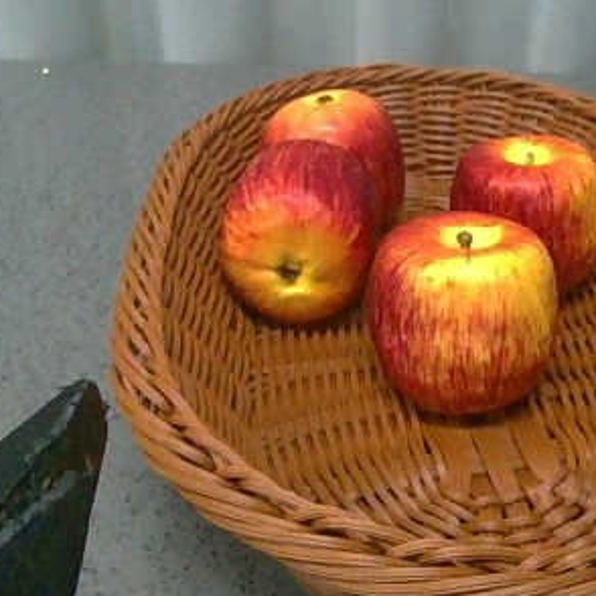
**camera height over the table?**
The camera is at 8.6 inches.

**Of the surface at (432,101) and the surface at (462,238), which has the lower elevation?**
The surface at (432,101) is lower.

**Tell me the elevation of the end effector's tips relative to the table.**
I'd estimate 5.9 inches.

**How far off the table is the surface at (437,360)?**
Its height is 1.8 inches.

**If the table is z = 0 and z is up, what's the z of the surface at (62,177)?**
It's 0.0 inches up.

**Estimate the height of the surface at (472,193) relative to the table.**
It's 2.5 inches up.

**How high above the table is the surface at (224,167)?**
Its height is 1.9 inches.

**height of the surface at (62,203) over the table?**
Its height is 0.0 inches.

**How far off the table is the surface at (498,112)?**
Its height is 2.1 inches.

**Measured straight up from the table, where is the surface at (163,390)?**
Its height is 2.7 inches.

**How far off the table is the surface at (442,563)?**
It's 2.6 inches up.

